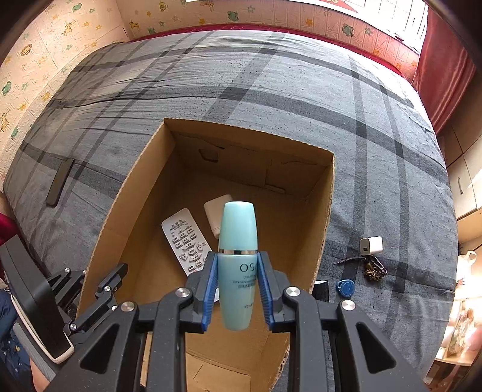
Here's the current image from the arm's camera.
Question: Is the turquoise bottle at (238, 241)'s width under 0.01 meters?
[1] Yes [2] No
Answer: [2]

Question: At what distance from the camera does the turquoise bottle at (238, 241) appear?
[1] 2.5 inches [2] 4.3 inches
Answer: [2]

